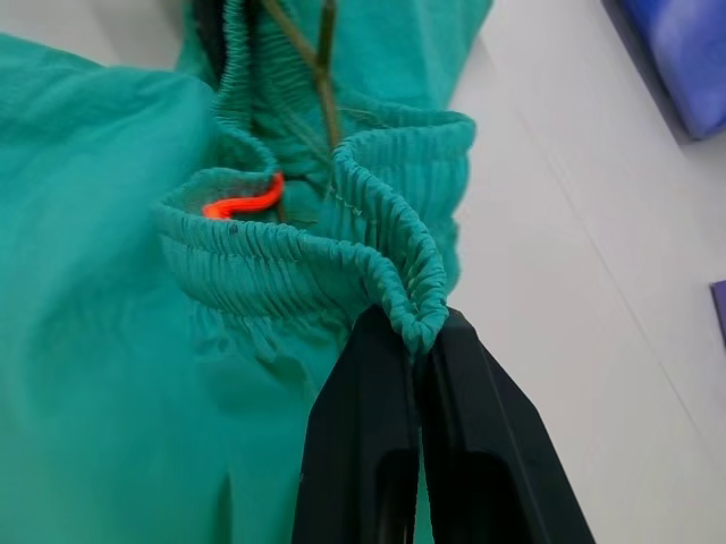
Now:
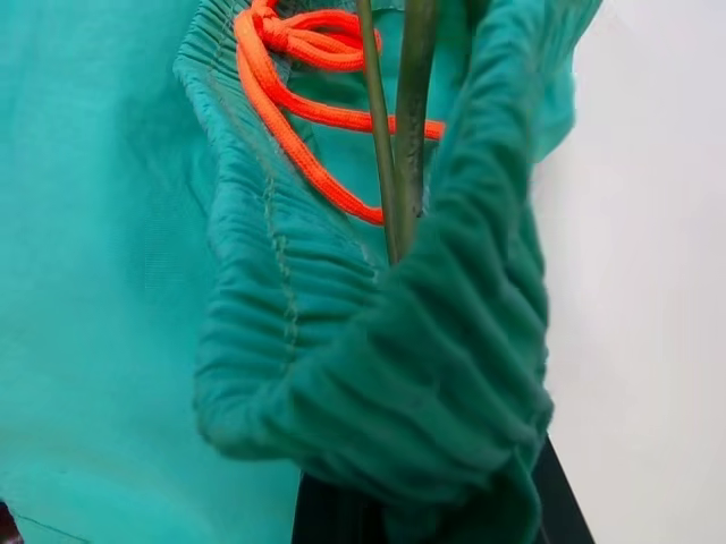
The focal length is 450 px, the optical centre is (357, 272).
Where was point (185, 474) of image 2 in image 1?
out of view
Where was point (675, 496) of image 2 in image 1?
out of view
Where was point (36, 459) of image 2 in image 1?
out of view
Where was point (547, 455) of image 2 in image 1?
on the gripper
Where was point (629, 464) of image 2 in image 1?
out of view
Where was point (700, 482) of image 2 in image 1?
out of view
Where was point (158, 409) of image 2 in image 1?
out of view
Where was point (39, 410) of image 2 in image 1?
out of view
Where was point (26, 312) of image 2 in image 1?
out of view
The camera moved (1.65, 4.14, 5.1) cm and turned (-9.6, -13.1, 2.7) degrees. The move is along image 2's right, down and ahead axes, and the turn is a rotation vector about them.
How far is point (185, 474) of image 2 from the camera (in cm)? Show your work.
In image 1: out of view, so can't triangulate
Depth by eye ≈ 16.7 cm
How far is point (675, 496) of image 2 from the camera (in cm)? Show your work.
In image 1: out of view, so can't triangulate
Depth by eye ≈ 17.2 cm
